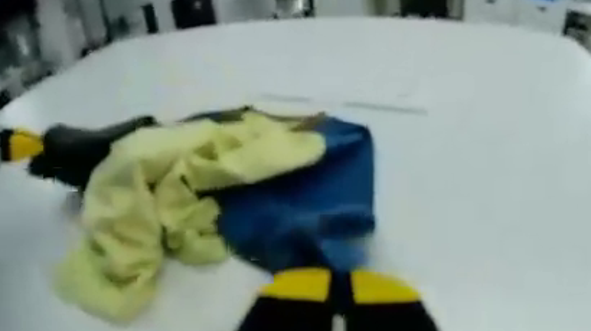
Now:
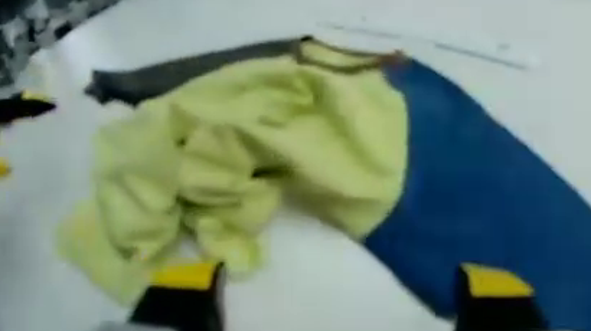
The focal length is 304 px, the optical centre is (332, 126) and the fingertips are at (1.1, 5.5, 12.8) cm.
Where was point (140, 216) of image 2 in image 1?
[133, 251]
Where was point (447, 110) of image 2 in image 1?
[355, 153]
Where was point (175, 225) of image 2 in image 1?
[160, 254]
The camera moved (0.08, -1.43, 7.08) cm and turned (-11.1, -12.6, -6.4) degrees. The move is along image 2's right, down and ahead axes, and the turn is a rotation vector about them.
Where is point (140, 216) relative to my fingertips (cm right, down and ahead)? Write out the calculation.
Match in image 1: (133, 251)
Lens distortion: too large to triangulate
Estimated depth: about 15.2 cm
Right of the camera: about -11.6 cm
Down from the camera: about 5.5 cm
From the fingertips = (right, down, depth) - fingertips = (-11.6, 5.5, 15.2) - (1.1, 5.5, 12.8) = (-12.7, 0.0, 2.4) cm
If I closed now, would that point be between the fingertips? no
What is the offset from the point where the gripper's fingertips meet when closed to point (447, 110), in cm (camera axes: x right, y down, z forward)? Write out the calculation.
Match in image 1: (355, 153)
Lens distortion: too large to triangulate
Estimated depth: about 23.8 cm
Right of the camera: about 9.5 cm
Down from the camera: about -1.4 cm
From the fingertips = (right, down, depth) - fingertips = (9.5, -1.4, 23.8) - (1.1, 5.5, 12.8) = (8.4, -6.9, 11.0) cm
If I closed now, would that point be between the fingertips? no
